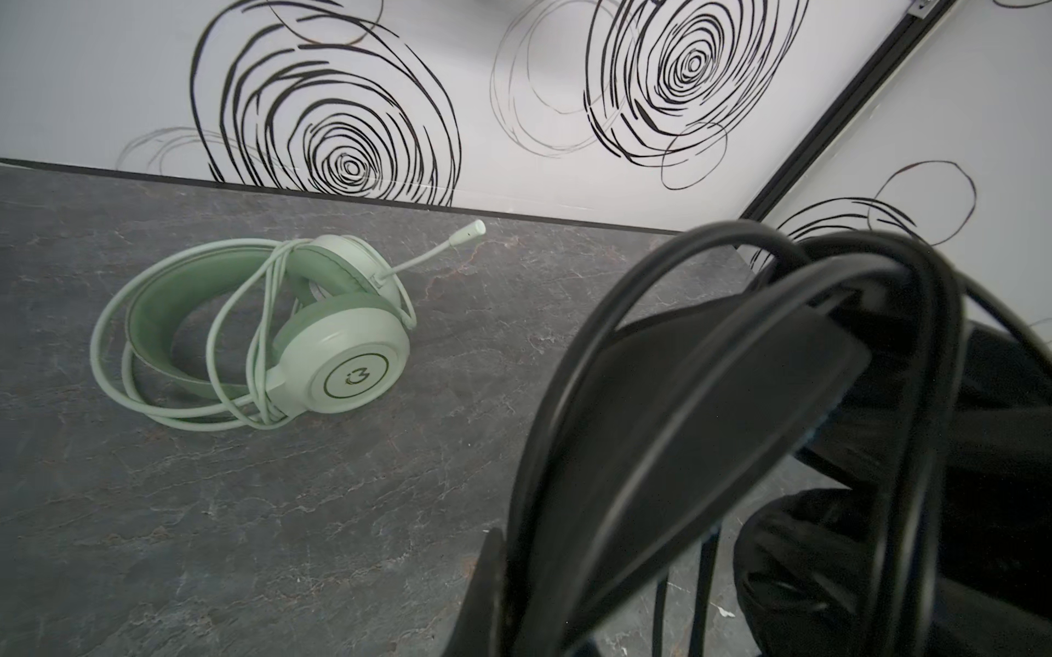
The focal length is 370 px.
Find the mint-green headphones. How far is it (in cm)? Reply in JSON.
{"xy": [337, 350], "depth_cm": 26.7}
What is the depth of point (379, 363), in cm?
30.8
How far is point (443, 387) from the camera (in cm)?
37.5
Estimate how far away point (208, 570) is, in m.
0.245
